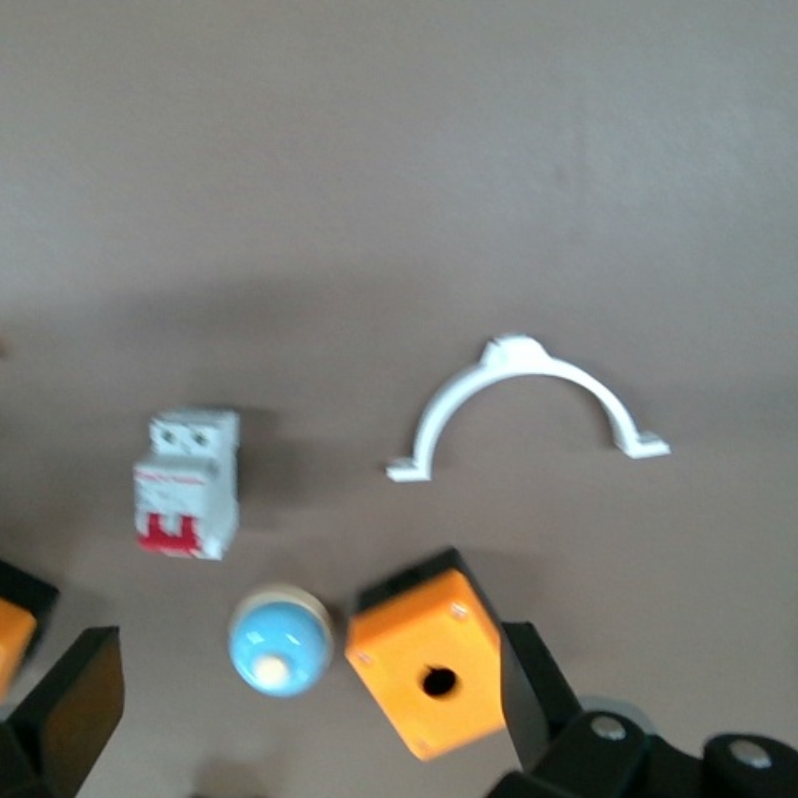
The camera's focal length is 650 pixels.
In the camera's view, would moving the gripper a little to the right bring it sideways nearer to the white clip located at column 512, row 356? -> Yes
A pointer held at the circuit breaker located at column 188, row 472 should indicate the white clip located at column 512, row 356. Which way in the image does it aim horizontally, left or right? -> Right
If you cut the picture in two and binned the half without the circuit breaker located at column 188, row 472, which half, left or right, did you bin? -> Right
